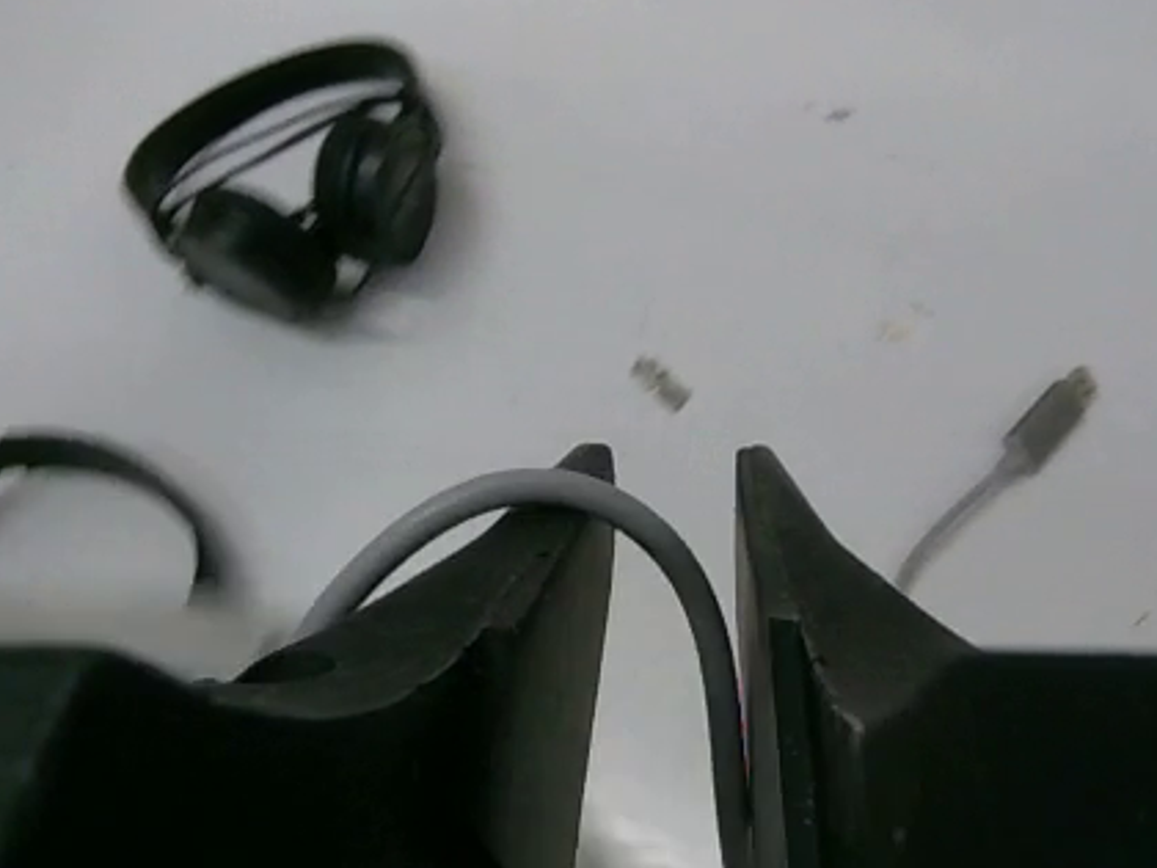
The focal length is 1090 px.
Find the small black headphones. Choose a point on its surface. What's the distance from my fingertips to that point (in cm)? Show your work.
Where the fingertips would meet: pixel (670, 473), depth: about 14.9 cm
Small black headphones: pixel (263, 257), depth: about 45.5 cm
Forward = object depth - fingertip depth = 45.5 - 14.9 = 30.6 cm
Right of the fingertips: about -18.4 cm
Down from the fingertips: about -5.1 cm
Distance = sqrt(forward^2 + right^2 + down^2) = sqrt(30.6^2 + (-18.4)^2 + (-5.1)^2) = 36.1 cm
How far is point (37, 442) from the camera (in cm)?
44.6
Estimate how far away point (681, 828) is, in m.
0.363
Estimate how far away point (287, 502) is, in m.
0.447
